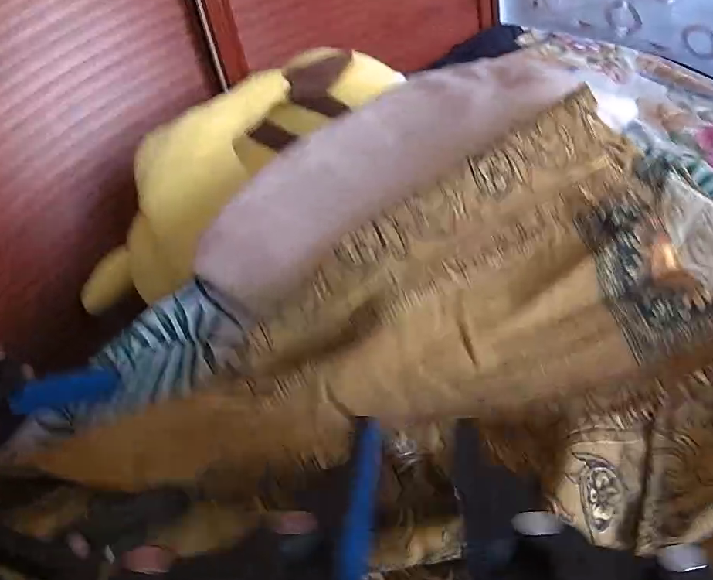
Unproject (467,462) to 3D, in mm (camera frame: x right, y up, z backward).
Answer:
(23, -36, -93)

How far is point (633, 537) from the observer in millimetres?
100

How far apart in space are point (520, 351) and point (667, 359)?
52 mm

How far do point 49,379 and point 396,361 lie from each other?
0.17 meters

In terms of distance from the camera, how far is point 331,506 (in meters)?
0.08

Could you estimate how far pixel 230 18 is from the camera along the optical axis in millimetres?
618

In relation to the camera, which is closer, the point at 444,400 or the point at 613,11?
the point at 444,400

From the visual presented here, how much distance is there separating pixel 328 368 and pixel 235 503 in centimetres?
5.5

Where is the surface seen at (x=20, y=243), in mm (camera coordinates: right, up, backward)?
(-487, 72, -562)

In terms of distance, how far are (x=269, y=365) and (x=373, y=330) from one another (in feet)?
0.14

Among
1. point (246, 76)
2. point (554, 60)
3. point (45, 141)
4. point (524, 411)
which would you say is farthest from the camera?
point (554, 60)

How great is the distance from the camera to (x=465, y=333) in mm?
158

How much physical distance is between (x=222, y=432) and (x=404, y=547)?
73mm

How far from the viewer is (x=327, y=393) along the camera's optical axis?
0.15 metres

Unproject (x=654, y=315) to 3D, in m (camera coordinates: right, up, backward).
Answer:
(0.106, -0.008, -0.148)

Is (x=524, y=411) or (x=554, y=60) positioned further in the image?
(x=554, y=60)

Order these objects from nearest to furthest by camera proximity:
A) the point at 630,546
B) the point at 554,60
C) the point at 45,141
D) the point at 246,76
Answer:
the point at 630,546, the point at 45,141, the point at 246,76, the point at 554,60

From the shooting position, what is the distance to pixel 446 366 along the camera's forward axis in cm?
15.2

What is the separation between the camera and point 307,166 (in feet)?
0.73

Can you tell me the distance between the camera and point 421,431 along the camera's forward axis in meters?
0.14

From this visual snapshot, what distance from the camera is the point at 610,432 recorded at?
0.12 meters

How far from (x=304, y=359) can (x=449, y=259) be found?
0.211 ft

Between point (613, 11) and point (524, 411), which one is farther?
point (613, 11)
